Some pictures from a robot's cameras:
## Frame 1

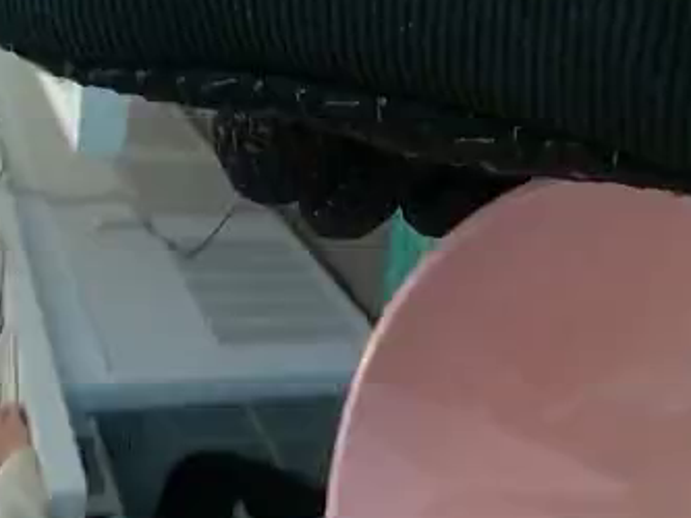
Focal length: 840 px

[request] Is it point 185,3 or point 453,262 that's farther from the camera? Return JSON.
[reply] {"estimate": "point 453,262"}
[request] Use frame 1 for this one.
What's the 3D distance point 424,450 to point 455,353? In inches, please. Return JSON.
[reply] {"estimate_in": 0.8}
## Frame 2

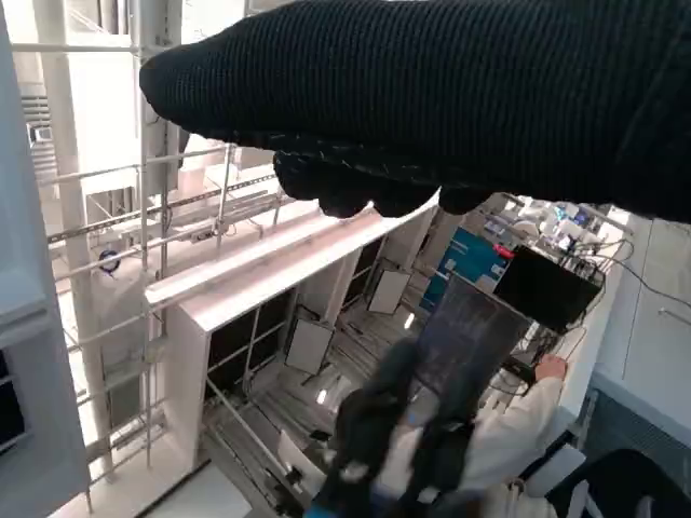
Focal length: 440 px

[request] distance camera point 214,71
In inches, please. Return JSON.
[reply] {"estimate_in": 2.8}
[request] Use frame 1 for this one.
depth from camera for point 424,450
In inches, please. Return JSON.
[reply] {"estimate_in": 5.6}
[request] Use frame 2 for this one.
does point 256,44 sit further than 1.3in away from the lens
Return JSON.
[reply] {"estimate": true}
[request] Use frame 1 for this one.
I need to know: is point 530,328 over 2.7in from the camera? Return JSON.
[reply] {"estimate": true}
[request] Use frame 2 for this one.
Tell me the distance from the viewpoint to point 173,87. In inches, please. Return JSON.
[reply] {"estimate_in": 3.0}
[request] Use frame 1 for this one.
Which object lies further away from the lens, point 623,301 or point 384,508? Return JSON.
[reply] {"estimate": "point 384,508"}
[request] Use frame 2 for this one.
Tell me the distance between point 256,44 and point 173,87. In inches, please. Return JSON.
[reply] {"estimate_in": 0.7}
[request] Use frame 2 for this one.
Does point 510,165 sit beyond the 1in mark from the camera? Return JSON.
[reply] {"estimate": true}
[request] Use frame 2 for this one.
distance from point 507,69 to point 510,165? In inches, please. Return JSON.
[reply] {"estimate_in": 0.5}
